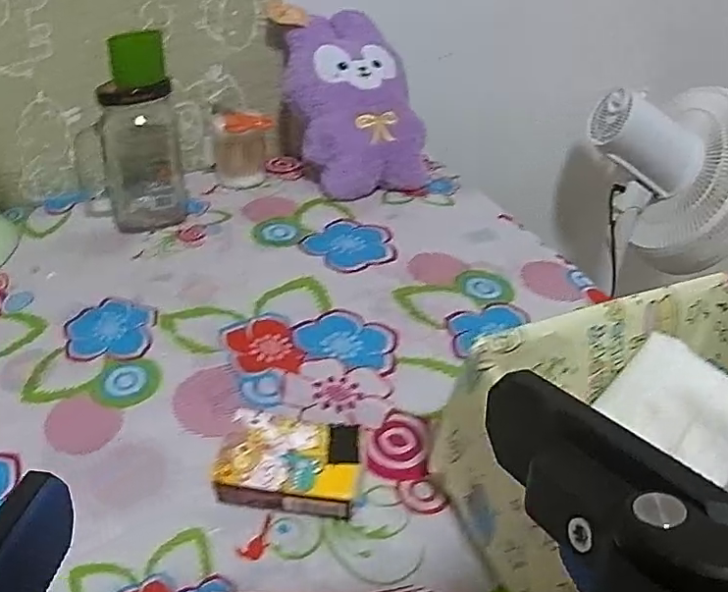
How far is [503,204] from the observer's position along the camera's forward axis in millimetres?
908

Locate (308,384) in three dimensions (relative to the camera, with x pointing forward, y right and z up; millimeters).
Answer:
(383, -35, -56)

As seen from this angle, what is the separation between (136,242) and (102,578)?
35.2 centimetres

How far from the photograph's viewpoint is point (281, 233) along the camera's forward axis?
55.0cm

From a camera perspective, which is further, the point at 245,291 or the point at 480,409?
the point at 245,291

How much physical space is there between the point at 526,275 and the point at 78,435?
37.0cm

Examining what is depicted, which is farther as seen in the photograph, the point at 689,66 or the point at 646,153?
the point at 689,66

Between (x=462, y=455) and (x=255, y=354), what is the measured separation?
7.08 inches

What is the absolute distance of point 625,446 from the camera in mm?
79

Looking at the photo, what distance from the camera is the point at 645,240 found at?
80.1 cm

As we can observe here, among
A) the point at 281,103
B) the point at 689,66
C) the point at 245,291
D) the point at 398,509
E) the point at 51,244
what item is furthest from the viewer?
the point at 689,66

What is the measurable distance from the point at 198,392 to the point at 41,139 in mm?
409

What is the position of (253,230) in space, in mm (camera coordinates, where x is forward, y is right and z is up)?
(558, -103, 62)

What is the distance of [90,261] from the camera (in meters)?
0.505

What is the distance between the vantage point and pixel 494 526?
25.5cm

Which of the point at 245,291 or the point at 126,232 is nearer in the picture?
the point at 245,291

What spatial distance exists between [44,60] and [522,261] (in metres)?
0.529

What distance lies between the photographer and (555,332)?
10.81 inches

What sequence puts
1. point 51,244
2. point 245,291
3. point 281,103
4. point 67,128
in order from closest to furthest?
point 245,291
point 51,244
point 67,128
point 281,103

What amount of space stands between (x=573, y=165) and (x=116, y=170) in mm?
705

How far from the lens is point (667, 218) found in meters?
0.767

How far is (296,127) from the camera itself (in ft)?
2.270

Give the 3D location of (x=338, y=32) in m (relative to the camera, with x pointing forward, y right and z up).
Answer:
(0.628, -0.024, 0.292)
